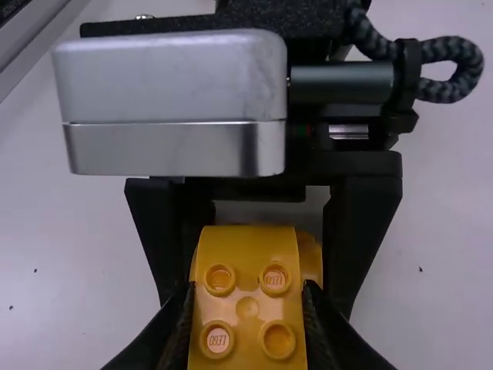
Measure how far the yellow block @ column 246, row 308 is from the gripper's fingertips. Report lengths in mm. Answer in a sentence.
The gap between the jaw tips and the yellow block @ column 246, row 308 is about 8mm.

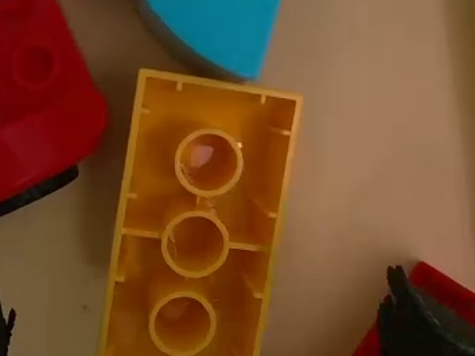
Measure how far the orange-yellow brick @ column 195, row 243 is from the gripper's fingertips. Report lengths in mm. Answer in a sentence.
The gap between the jaw tips and the orange-yellow brick @ column 195, row 243 is about 17mm.

